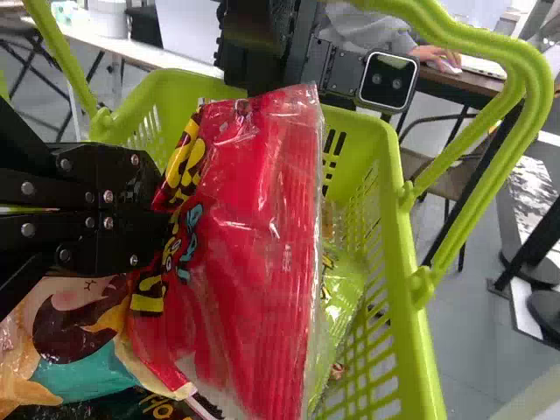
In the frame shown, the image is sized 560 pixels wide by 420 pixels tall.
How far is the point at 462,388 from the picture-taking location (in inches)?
49.57

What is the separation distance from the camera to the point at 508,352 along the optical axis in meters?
1.419

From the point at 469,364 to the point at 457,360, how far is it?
0.047 metres

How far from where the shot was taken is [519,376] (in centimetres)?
133.6

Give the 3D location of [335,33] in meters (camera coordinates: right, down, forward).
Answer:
(0.169, -0.574, 1.125)

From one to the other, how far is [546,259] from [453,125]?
92.4cm

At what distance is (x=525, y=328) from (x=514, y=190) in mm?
1549

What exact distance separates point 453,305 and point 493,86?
105.7cm

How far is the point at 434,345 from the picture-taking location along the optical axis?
4.562ft

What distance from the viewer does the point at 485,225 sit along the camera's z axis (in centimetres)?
219.3

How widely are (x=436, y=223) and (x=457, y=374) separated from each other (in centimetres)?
100.3

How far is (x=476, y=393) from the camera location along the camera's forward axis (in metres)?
1.255

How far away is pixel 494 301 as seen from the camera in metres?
1.645

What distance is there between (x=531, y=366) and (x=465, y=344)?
266 mm

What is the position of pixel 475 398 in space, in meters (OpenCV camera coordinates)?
(0.696, 0.694, 1.239)

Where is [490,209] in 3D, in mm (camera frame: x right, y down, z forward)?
(1432, 11, 2374)

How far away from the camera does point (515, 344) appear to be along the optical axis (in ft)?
4.781

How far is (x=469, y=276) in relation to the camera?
1763 millimetres
